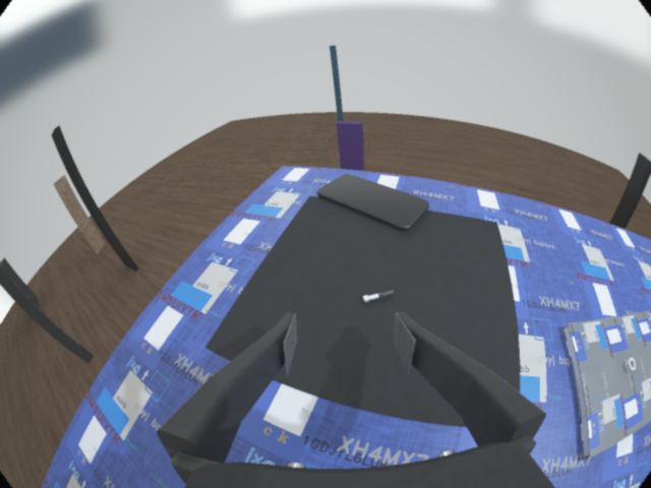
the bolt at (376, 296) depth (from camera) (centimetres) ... 20.7
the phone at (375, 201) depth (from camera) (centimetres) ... 30.7
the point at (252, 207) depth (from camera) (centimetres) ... 34.8
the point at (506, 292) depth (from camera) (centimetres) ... 19.1
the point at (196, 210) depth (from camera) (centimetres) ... 208.6
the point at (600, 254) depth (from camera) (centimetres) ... 19.1
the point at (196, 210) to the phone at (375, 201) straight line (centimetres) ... 220.1
